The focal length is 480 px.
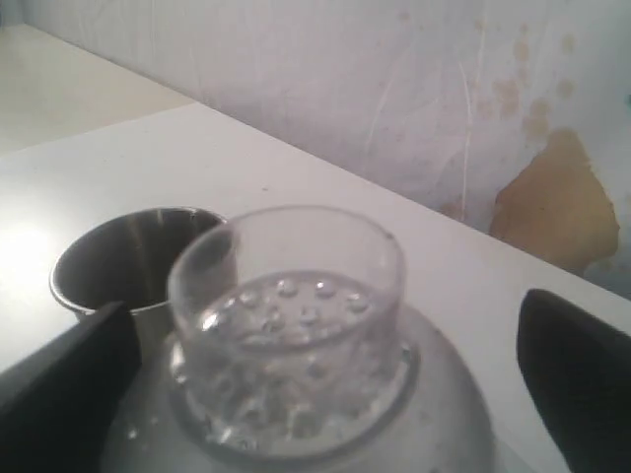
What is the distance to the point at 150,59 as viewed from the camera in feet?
2.99

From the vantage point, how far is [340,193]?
1.797 feet

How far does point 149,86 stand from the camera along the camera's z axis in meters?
0.93

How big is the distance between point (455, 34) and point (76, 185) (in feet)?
1.49

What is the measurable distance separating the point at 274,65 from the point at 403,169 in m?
0.24

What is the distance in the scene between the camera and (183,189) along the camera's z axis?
566mm

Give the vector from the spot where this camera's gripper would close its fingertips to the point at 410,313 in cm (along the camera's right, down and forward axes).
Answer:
(7.2, 4.2, 25.1)

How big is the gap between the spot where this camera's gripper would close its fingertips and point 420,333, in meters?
0.25

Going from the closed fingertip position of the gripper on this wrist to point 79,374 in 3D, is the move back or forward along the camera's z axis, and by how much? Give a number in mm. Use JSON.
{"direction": "back", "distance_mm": 24}

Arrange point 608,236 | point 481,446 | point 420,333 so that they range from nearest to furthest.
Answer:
point 481,446 < point 420,333 < point 608,236

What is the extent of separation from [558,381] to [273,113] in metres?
0.64

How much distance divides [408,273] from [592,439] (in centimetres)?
32.7

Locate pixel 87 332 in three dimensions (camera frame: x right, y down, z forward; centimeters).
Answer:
(-4.6, 2.4, 10.0)

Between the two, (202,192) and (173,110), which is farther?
(173,110)

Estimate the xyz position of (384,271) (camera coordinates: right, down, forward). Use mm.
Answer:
(58, 47, 404)

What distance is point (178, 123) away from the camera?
759mm

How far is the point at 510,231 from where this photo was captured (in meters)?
0.49

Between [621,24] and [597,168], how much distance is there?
0.11 metres

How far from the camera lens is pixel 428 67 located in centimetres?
48.9

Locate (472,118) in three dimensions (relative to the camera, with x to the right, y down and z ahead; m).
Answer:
(0.154, -0.094, 0.476)

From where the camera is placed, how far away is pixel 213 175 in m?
0.59

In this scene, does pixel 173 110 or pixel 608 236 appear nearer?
pixel 608 236

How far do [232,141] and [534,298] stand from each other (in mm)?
613

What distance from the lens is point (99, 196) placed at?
0.56m

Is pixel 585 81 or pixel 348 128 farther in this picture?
pixel 348 128

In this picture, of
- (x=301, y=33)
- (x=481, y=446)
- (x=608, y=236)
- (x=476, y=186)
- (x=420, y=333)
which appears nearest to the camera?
(x=481, y=446)

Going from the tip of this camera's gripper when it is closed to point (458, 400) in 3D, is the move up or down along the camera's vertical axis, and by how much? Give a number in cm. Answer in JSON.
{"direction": "down", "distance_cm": 8.2}
